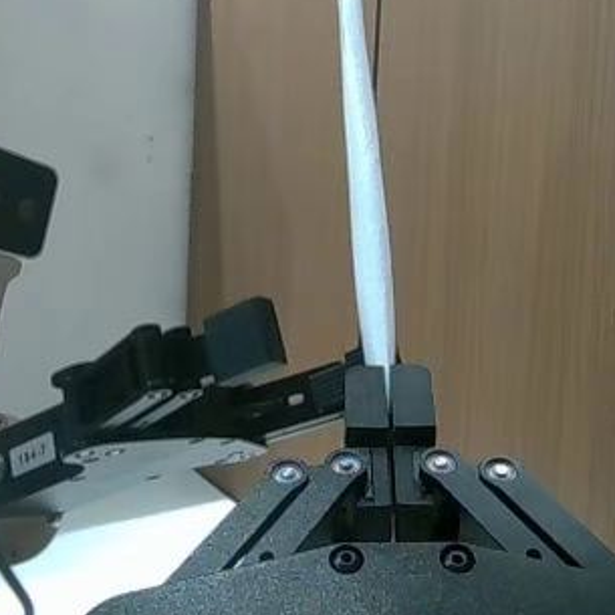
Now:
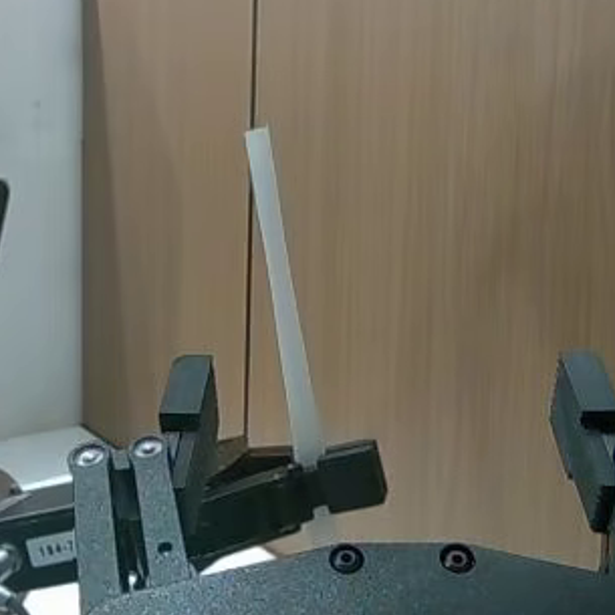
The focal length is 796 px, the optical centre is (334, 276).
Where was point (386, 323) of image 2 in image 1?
[508, 383]
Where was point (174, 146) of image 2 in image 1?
[284, 185]
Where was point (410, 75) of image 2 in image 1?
[545, 124]
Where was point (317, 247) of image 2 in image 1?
[435, 297]
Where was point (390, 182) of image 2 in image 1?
[518, 235]
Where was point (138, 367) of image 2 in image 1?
hidden
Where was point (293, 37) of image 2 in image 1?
[416, 79]
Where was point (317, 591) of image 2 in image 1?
on the gripper
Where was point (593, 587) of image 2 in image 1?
on the gripper
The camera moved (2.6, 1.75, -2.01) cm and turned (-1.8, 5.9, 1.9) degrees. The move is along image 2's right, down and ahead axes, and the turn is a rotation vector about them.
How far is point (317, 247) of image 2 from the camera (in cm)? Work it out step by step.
Match in image 1: (435, 297)
Lens distortion: small
Corrected for the turn = (435, 297) rotated by (1.8, -5.9, -1.9) degrees = (353, 270)
Disparity in x = 353 − 317 = 36 px
Pixels from centre = 353 − 334 = 19 px
Depth = (focal length × move right − pixels from centre × move ahead) ÷ disparity = (796 × 2.6 − 19 × (-2.01)) ÷ 36 = (2069.6 − (-38.19)) ÷ 36 = 2107.79 ÷ 36 = 58.5 cm
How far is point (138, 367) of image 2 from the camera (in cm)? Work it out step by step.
Match in image 1: hidden, so can't triangulate
Depth by eye ≈ 83.9 cm
